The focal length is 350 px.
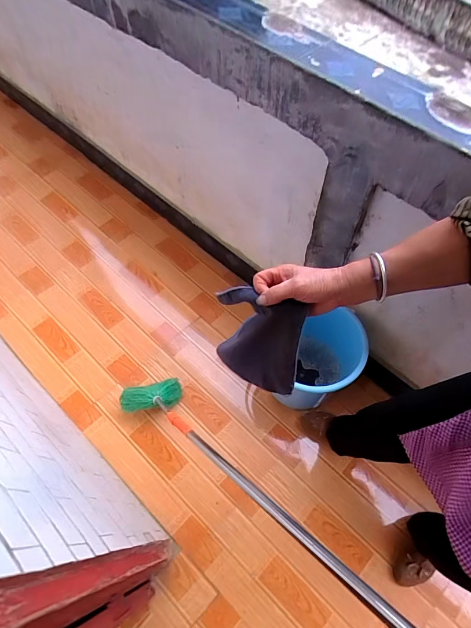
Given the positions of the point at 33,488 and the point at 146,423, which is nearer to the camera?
the point at 33,488

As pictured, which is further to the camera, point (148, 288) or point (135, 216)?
point (135, 216)

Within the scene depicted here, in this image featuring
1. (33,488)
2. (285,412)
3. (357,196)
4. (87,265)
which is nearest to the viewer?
(33,488)

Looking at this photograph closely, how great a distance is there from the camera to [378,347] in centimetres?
112.4

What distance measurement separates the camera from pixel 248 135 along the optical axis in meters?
1.020

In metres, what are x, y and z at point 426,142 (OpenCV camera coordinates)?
(0.337, -0.293, 0.631)

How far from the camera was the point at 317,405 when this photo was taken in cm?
117.7

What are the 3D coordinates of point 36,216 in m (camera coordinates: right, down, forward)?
(-0.988, -0.465, 1.881)

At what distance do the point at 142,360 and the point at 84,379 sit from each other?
0.219m

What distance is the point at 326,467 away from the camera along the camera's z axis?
3.609 ft

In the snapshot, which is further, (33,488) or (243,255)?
(243,255)

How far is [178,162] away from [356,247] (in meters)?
0.805

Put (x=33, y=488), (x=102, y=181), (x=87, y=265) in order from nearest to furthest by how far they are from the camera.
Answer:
(x=33, y=488) < (x=87, y=265) < (x=102, y=181)

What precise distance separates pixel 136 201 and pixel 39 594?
1.777 m

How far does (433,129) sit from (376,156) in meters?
0.110

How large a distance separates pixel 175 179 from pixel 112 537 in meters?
1.291

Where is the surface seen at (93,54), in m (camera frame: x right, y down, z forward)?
(-0.523, -0.954, 1.478)

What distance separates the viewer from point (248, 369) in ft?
2.152

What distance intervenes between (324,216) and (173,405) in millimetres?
782

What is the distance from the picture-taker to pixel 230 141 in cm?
111.2

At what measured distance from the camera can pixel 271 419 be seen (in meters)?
1.183

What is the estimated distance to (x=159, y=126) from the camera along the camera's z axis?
1363 mm

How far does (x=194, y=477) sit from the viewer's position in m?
1.089
